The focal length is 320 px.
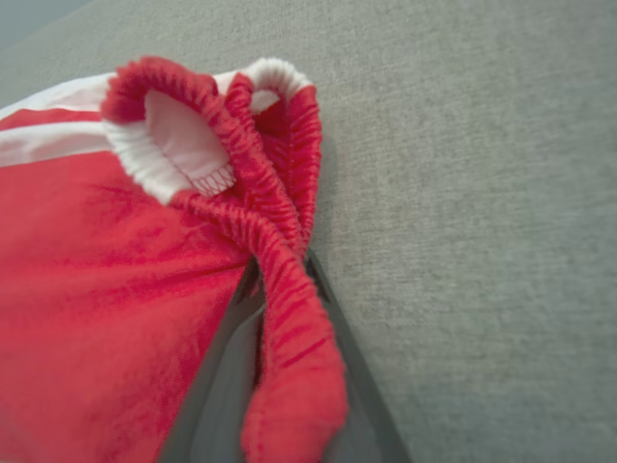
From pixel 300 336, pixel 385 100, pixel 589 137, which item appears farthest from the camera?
pixel 385 100

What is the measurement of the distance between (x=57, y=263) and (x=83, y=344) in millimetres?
38

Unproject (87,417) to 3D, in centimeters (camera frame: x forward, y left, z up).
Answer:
(9.0, 6.9, -5.8)

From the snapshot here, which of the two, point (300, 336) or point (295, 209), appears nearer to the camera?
point (300, 336)

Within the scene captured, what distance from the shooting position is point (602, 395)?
0.073 m

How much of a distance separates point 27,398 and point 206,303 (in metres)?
0.073

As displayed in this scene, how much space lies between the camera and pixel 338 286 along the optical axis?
0.093 metres

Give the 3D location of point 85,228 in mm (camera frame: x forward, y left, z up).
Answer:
(116, 88, 1)

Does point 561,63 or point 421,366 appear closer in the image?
point 421,366

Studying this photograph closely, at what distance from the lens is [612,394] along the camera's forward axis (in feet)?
0.237

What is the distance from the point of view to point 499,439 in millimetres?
74

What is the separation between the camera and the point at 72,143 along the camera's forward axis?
0.131 metres

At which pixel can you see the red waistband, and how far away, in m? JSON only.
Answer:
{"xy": [277, 303], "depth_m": 0.077}

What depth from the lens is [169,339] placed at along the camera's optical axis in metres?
0.095

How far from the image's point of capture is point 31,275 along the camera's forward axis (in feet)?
0.381

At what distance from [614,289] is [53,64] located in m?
0.306

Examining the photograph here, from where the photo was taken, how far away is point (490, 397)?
0.077 metres

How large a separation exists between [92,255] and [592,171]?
16.1 centimetres
